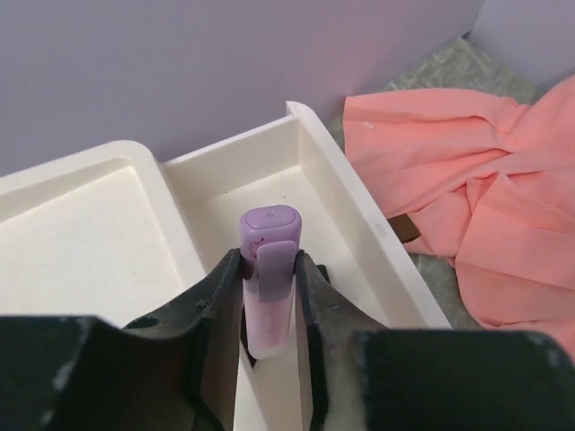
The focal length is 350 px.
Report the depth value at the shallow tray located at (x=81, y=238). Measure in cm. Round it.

roughly 24 cm

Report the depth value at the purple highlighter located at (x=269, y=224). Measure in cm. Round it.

roughly 13 cm

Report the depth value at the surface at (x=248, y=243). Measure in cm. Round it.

roughly 13 cm

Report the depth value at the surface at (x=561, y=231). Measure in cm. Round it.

roughly 41 cm

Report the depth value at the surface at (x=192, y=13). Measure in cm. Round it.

roughly 30 cm

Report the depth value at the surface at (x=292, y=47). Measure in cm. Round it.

roughly 40 cm

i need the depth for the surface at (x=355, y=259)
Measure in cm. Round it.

roughly 30 cm

